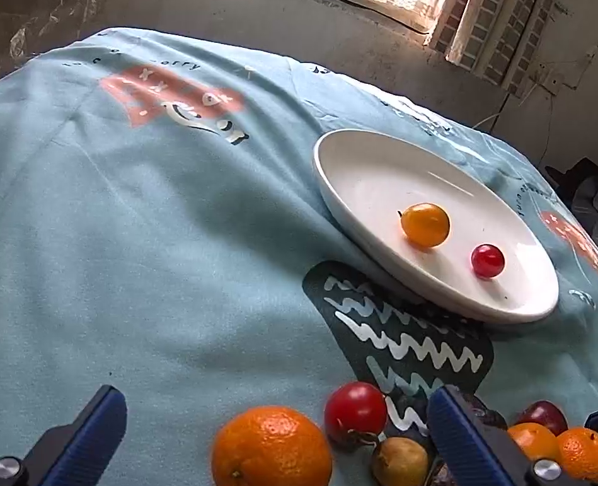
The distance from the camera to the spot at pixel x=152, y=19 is 91.6 cm.
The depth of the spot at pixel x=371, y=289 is 25.7 cm.
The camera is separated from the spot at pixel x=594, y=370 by 27.5 cm.
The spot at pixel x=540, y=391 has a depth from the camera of 22.8 cm.
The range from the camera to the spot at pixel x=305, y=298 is 22.1 cm.
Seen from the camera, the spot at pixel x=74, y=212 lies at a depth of 20.3 cm.
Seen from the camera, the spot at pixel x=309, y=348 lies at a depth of 19.6 cm.
